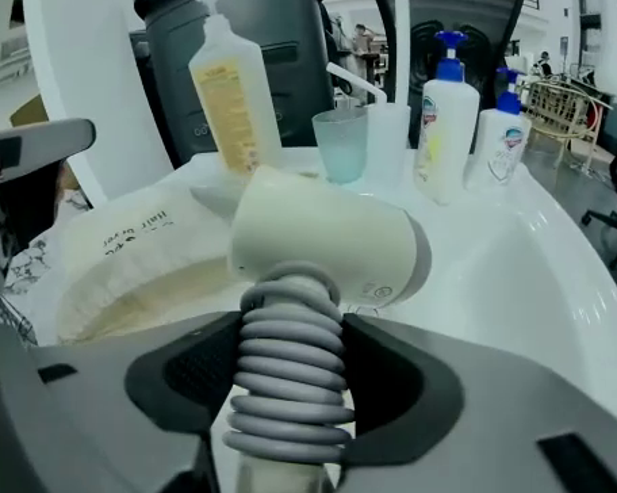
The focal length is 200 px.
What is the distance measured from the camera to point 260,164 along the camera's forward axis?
299 millimetres

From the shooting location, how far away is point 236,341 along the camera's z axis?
9.7 cm

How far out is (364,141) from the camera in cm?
24.4

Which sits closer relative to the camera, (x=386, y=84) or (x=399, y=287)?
(x=399, y=287)

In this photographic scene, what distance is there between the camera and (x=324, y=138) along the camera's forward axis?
10.10 inches

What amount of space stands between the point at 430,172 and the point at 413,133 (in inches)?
22.36

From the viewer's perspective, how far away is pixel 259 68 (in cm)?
20.6

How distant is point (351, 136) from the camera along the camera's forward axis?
0.24 metres

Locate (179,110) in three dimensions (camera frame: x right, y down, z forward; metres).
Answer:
(-0.394, -0.401, 0.464)

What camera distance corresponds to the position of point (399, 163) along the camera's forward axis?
248 millimetres

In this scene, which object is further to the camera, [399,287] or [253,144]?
[253,144]

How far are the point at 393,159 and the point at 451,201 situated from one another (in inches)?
3.73

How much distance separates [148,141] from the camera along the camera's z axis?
17.59 inches

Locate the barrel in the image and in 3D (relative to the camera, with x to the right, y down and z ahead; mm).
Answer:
[330, 244], at (12, -1, 108)

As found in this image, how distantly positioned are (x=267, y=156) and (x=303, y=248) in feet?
0.78

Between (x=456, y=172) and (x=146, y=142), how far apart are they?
0.72 meters

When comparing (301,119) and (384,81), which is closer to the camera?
(301,119)

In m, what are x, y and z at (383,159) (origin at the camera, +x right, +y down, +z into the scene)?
(0.103, -0.115, 0.250)
